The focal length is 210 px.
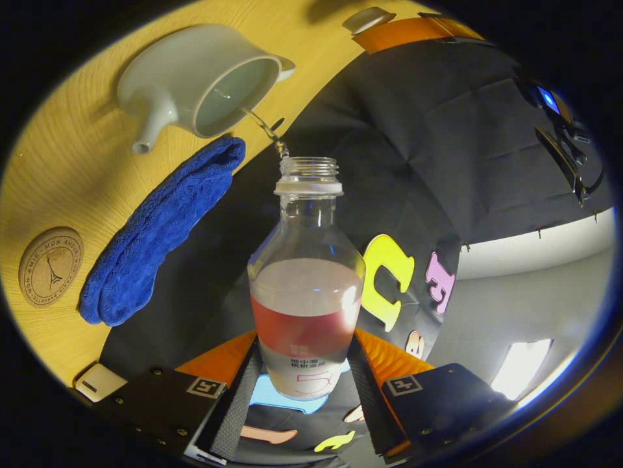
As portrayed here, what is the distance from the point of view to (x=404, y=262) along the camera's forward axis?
74.1cm

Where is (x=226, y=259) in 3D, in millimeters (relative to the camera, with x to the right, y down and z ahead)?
(-184, 63, 424)

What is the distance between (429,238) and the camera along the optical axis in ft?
2.623

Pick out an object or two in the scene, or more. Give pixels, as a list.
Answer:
- water stream (266, 130)
- small white block (96, 381)

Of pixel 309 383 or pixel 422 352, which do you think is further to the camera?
pixel 422 352

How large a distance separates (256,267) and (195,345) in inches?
16.12

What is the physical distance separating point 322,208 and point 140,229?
0.192 m

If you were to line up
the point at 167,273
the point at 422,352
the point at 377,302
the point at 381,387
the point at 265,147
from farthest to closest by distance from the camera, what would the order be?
the point at 422,352, the point at 377,302, the point at 265,147, the point at 167,273, the point at 381,387

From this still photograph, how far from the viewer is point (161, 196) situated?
0.577 ft

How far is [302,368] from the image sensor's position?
0.278 ft

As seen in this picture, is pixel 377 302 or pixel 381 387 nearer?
pixel 381 387

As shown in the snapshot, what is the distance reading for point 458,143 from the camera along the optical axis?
66.9cm

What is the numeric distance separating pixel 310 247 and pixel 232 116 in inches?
3.47

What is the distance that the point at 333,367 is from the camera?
9.3 cm

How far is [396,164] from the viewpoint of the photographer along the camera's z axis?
670mm

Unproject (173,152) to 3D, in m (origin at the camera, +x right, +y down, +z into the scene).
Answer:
(-0.132, -0.091, 0.154)

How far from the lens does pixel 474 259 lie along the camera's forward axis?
1457 mm

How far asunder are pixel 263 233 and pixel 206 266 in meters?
0.163
